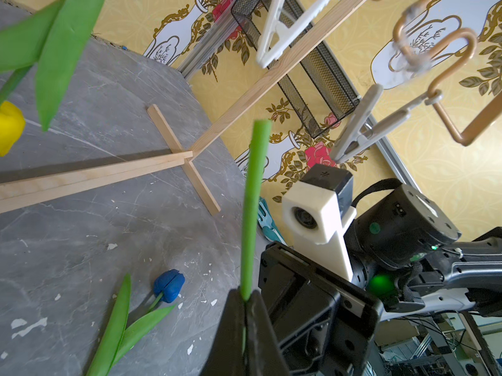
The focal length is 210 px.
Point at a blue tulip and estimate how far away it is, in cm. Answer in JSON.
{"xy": [169, 285], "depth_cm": 28.4}
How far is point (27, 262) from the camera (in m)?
0.208
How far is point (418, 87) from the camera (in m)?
0.574
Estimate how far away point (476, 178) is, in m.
0.565
